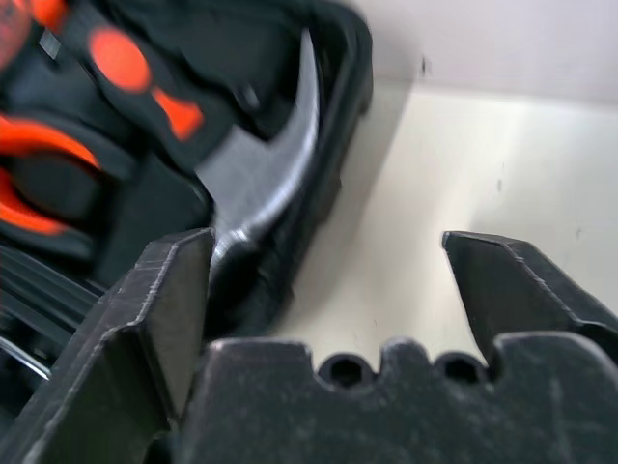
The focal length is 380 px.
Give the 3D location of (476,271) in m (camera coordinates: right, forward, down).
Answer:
(0.041, 0.090, 0.009)

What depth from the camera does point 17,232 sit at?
0.492 ft

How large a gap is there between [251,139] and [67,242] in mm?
81

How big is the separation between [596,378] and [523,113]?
107mm

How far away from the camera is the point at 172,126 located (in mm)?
148

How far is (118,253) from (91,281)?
1.4cm

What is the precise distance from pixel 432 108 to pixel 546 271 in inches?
3.38

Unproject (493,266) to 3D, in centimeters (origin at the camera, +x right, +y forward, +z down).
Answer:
(4.1, 8.2, 0.8)

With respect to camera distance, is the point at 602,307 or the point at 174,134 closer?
the point at 602,307

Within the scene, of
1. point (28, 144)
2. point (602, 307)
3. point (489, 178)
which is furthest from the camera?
point (28, 144)

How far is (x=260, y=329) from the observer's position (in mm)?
129

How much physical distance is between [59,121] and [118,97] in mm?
26

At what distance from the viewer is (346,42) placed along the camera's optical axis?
13.6cm

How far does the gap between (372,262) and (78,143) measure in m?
0.127

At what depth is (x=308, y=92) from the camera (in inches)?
5.18

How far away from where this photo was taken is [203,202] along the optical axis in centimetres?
13.8

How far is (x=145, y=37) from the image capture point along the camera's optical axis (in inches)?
6.25

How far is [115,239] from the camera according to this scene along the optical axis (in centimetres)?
14.4

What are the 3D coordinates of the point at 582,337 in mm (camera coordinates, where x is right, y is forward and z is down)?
(41, 56, 16)

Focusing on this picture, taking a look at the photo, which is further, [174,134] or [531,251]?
[174,134]

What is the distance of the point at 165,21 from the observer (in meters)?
0.155

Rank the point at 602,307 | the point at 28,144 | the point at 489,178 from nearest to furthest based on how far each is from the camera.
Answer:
the point at 602,307 < the point at 489,178 < the point at 28,144

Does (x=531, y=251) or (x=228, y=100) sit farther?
(x=228, y=100)
